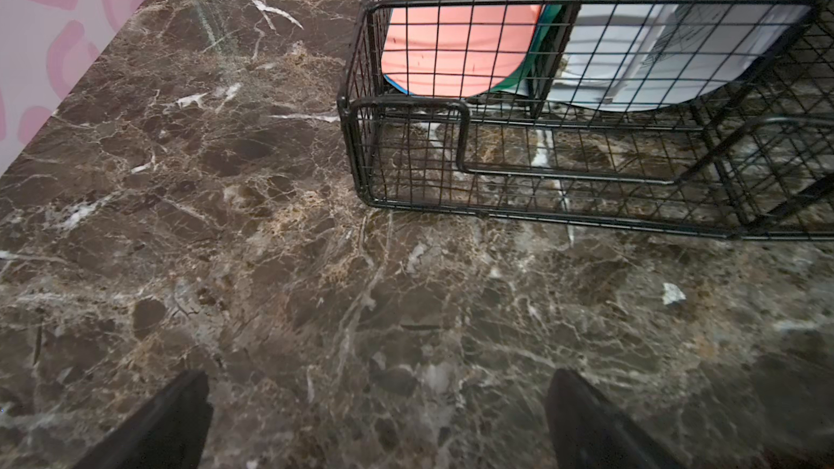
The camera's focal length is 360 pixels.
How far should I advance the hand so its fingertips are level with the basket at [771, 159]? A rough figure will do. About 12 cm.
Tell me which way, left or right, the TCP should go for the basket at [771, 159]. Right.
